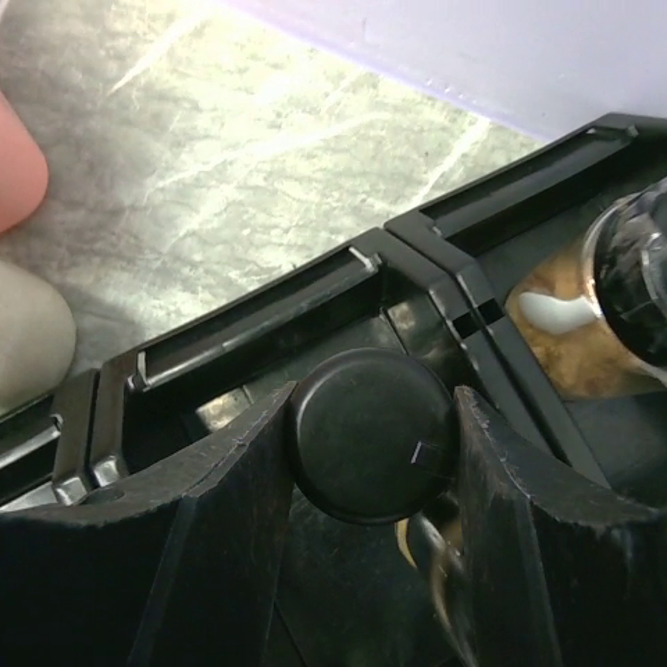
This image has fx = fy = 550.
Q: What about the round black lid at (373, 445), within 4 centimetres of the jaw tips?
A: Yes.
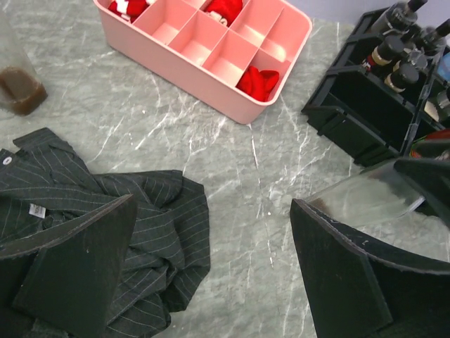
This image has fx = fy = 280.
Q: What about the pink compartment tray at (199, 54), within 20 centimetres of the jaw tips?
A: No.
